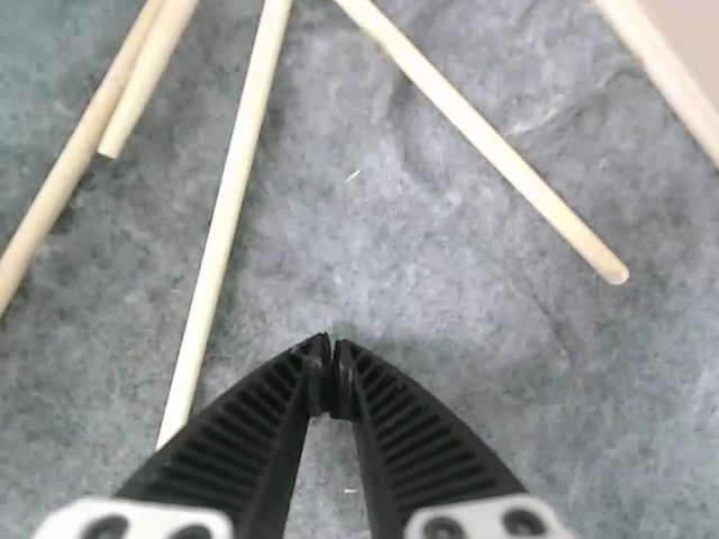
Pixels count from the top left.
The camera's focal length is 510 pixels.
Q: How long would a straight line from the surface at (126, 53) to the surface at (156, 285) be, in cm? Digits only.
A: 5.5
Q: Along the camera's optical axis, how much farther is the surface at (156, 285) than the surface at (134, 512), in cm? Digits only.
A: 5.4
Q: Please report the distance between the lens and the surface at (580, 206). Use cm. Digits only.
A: 13.1
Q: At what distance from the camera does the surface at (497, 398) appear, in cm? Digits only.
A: 13.4
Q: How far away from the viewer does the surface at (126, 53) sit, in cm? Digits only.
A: 11.7
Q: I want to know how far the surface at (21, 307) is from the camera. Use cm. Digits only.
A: 12.3
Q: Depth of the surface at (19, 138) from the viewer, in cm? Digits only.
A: 11.9
